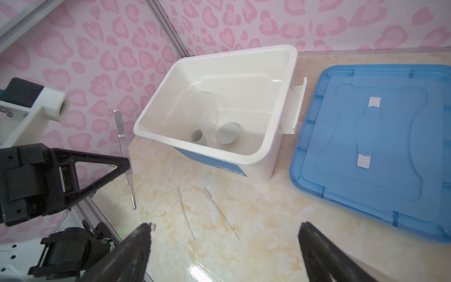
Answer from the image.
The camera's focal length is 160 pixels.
What is the camera-relative position of the blue lid, in cm, with the axes x right, y down, z forward?
(28.4, 3.6, 30.3)

